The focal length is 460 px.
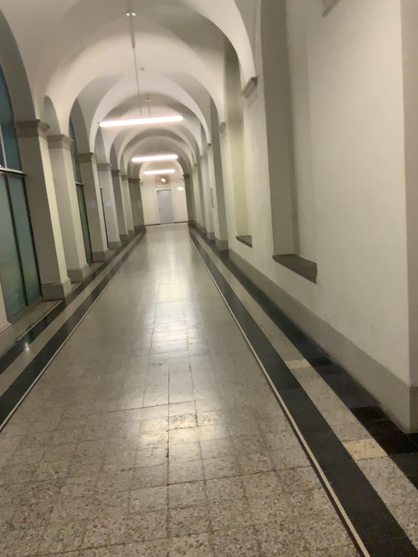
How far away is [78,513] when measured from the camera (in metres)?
2.34

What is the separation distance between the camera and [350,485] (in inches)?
92.9

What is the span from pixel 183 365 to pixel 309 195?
1980 millimetres

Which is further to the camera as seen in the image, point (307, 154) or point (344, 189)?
point (307, 154)

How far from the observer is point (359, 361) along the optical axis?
3.57 meters

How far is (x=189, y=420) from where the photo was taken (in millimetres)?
3221

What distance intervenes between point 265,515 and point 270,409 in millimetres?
1098

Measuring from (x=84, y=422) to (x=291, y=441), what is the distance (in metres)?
1.49

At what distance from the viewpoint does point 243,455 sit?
2.72 metres

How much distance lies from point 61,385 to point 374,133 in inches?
126

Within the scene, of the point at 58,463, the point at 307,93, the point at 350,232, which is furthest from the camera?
the point at 307,93

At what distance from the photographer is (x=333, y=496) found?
229 cm

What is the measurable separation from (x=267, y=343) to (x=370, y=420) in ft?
5.85

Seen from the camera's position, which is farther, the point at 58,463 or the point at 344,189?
the point at 344,189

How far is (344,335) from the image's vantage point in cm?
381

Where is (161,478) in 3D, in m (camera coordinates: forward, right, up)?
(2.56, -0.26, -1.15)

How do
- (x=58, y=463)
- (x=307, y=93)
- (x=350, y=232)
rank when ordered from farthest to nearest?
1. (x=307, y=93)
2. (x=350, y=232)
3. (x=58, y=463)

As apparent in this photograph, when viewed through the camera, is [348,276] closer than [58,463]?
No

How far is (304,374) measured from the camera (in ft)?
12.4

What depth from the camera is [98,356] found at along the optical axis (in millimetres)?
4699

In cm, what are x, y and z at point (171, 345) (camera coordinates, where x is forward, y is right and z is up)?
(482, -38, -77)

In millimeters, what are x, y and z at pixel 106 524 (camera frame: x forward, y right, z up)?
(2238, -492, -1223)

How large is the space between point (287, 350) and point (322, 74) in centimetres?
245
